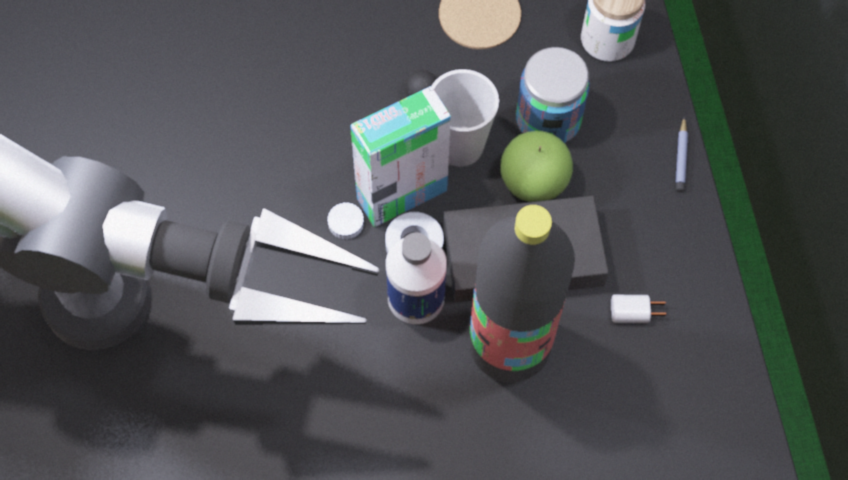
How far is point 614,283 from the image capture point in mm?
1464

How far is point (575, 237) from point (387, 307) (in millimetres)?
217

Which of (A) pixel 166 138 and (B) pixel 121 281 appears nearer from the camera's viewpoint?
(B) pixel 121 281

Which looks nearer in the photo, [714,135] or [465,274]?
[465,274]

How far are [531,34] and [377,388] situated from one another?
47.5cm

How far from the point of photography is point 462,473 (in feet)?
4.516

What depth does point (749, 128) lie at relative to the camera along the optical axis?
7.335 ft

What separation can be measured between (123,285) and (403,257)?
31.2 centimetres

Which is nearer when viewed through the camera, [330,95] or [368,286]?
[368,286]

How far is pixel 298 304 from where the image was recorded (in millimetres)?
1199

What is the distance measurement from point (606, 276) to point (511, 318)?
22.3 cm

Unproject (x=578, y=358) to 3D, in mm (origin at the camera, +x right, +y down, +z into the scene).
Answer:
(165, 126, 1428)

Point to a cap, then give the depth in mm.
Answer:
(345, 221), 1478 mm

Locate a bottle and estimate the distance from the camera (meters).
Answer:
(416, 278), 1.347 meters

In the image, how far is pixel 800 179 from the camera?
203.4cm

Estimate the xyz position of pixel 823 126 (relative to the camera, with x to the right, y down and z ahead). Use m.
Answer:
(0.571, -0.162, 1.912)

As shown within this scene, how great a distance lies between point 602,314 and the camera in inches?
57.04

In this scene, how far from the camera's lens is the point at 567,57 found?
1463 millimetres

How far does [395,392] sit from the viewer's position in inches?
55.57
